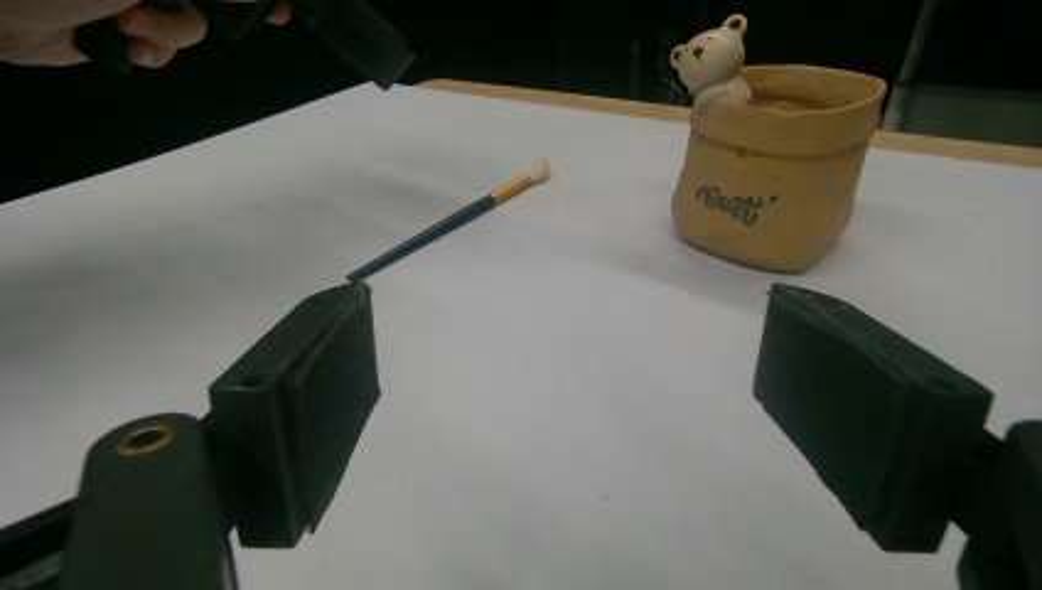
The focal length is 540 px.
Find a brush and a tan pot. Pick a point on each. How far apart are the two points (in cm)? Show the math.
Brush: at (497, 197), depth ≈ 34.1 cm
Tan pot: at (775, 148), depth ≈ 21.8 cm
Difference in the image plane ≈ 11.9 cm
Depth difference = 34.1 − 21.8 = 12.3 cm
Total distance = √(difference in the image plane² + depth difference²) = √(11.9² + 12.3²) = 17.1 cm
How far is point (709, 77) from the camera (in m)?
0.228
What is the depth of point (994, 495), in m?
0.064
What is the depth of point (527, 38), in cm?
141.1
